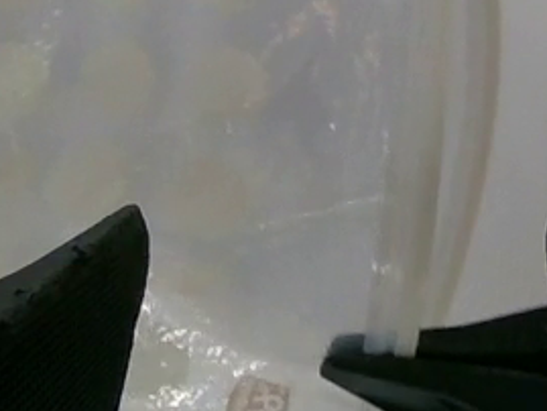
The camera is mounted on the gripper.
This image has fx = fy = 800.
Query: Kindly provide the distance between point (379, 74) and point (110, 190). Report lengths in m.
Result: 0.144
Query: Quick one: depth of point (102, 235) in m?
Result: 0.130
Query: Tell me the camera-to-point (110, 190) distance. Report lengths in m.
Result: 0.358
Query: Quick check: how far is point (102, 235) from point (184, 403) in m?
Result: 0.256
